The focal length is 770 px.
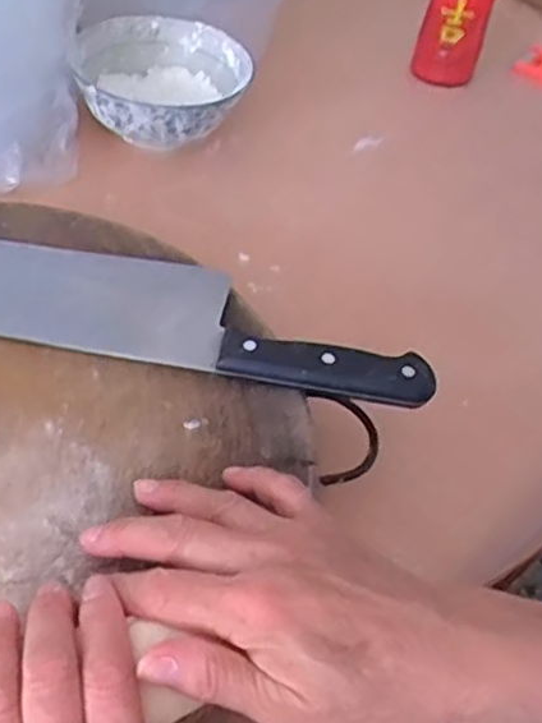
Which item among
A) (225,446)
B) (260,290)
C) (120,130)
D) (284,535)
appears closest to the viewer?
(284,535)

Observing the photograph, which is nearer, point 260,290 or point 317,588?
point 317,588

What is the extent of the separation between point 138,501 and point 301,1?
4.482ft

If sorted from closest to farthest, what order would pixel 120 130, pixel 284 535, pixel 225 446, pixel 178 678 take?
pixel 178 678 < pixel 284 535 < pixel 225 446 < pixel 120 130

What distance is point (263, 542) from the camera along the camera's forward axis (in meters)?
0.297

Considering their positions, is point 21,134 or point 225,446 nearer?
point 225,446

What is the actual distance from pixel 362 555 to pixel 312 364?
0.122 m

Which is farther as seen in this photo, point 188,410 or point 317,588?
point 188,410

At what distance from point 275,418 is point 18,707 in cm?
18.8

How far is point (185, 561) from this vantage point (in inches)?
11.80

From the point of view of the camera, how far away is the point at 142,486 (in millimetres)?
343

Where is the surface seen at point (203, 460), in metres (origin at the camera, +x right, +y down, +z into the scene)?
(-0.033, 0.048, 0.373)

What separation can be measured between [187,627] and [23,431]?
140mm

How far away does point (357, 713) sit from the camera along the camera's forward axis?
0.884 feet

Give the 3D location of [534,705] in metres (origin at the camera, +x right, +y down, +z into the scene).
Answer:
(0.089, 0.117, 0.275)

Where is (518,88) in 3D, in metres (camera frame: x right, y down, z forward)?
(0.249, -0.277, 0.809)

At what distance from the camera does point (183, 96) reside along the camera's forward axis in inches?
26.20

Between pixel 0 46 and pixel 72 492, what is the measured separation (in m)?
0.340

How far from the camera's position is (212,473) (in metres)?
0.369

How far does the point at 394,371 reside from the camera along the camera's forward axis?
16.02 inches

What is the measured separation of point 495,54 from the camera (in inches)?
32.42

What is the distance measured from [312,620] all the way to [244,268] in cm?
30.9

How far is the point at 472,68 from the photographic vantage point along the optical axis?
0.810m
